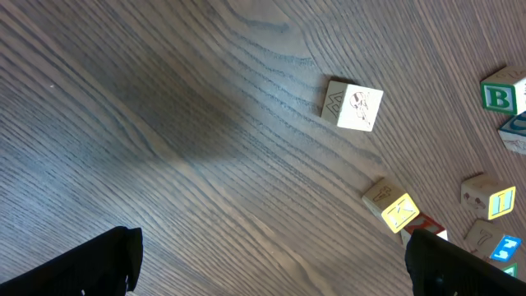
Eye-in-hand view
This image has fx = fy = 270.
Moving your eyes upward from the bottom of the picture, which do you hit first: the white cube near (351, 105) or the yellow-faced cube near (388, 201)?
Answer:
the yellow-faced cube
If the camera panned left, would the white cube near (351, 105)'s distance from the centre of the view grow?
Answer:
yes
Trimming the image upward from its lower edge, which of the white cube near (351, 105) or the yellow-faced cube near (388, 201) is the last to be trimmed off?
Answer:
the white cube
Which direction, left or right, in the camera's frame, would you tell someone to slide the yellow-faced cube near (388, 201) so it sits level with the gripper side to side?
Answer:
left
If the yellow-faced cube near (388, 201) were pushed sideways toward the image's middle, would it go right or left?
Answer:
left
